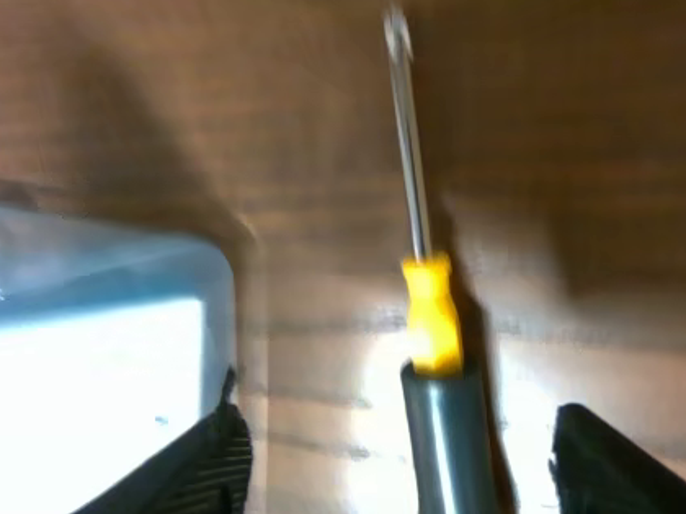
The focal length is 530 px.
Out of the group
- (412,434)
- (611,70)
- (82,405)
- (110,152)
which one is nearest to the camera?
(611,70)

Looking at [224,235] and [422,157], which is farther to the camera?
[224,235]

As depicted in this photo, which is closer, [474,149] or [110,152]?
[474,149]

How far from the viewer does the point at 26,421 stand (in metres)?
0.18

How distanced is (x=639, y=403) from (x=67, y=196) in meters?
0.15

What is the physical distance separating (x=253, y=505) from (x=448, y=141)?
0.12 m

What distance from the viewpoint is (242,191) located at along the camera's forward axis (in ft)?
0.43

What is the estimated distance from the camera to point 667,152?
0.319ft

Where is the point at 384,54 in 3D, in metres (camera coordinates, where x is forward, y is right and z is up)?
(0.111, 0.009, 0.043)

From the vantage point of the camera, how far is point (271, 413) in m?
0.14

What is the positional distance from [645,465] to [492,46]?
0.08 meters

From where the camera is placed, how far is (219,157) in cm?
13.1

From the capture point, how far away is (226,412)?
0.298ft

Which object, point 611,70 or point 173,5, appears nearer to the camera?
point 611,70

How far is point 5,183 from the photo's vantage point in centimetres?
15.5

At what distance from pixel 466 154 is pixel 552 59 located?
25 mm

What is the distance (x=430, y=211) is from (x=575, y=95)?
0.124 feet

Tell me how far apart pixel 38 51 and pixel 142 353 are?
0.08 m

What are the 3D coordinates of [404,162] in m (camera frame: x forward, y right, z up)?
(0.115, 0.014, 0.021)

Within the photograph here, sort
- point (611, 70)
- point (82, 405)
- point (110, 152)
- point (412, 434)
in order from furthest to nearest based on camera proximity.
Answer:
point (82, 405)
point (110, 152)
point (412, 434)
point (611, 70)

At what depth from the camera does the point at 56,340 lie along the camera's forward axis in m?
0.16

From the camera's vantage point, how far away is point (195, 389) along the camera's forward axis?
0.15 m

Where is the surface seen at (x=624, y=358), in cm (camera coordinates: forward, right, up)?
(11.0, 6.2, -2.2)
